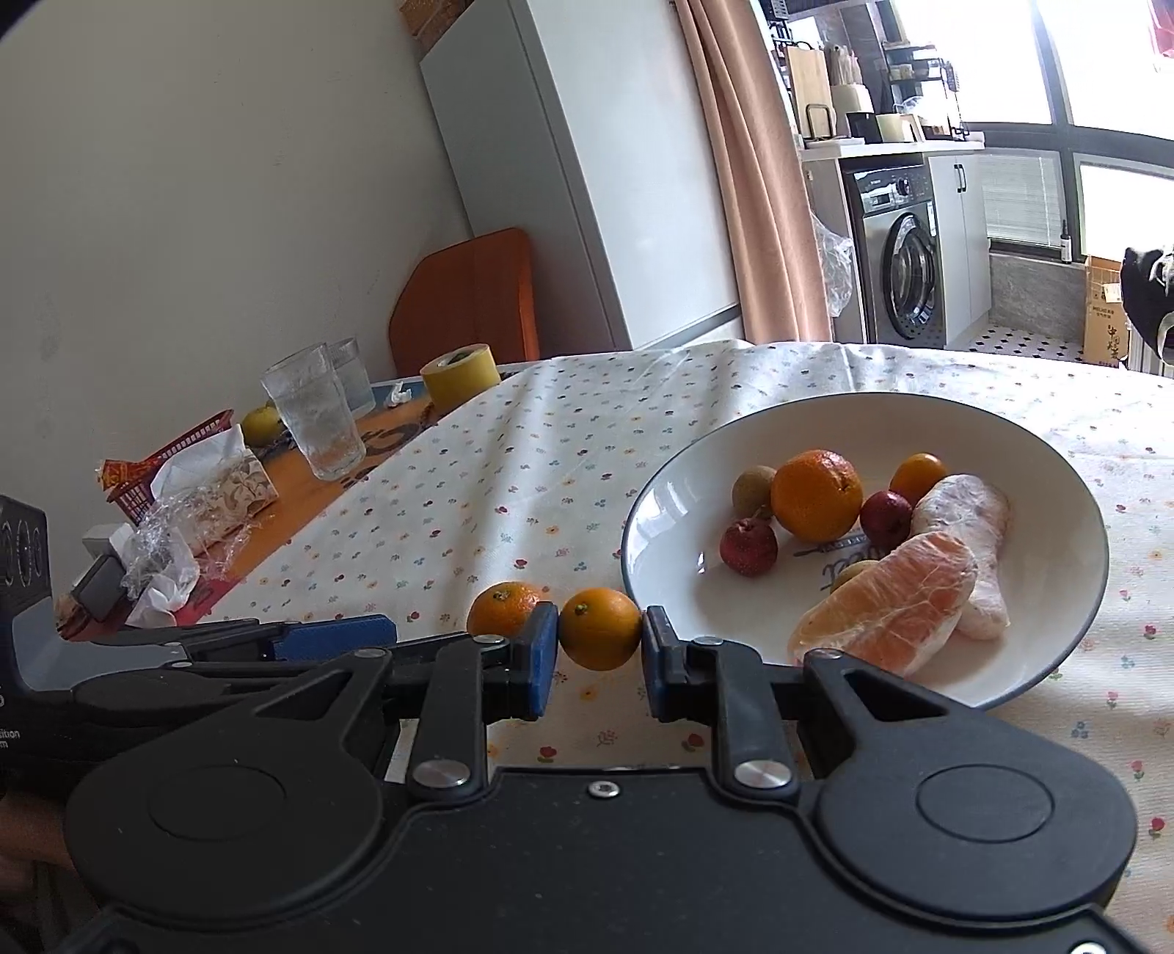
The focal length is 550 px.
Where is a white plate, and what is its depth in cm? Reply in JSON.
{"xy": [1054, 564], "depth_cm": 15.8}
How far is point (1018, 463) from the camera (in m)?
0.202
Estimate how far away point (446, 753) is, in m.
0.060
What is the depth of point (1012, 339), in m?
1.911
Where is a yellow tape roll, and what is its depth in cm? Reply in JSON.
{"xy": [458, 376], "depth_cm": 54.0}
